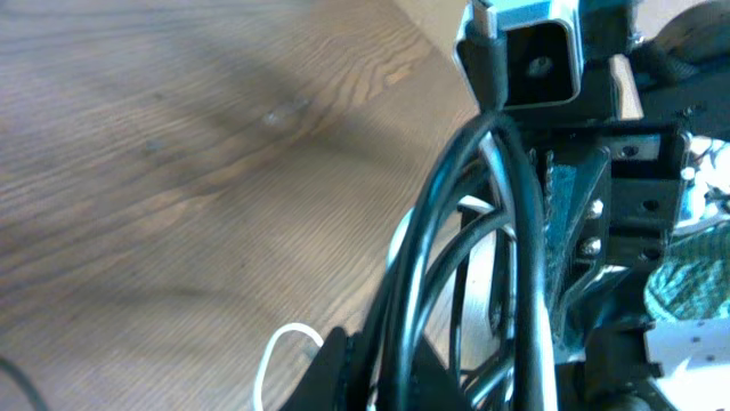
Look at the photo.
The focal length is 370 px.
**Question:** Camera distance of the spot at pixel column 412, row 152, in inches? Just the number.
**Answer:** 23.1

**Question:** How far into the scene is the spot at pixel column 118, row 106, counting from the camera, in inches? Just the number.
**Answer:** 13.7

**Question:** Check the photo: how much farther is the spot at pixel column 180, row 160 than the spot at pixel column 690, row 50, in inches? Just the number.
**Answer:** 7.0

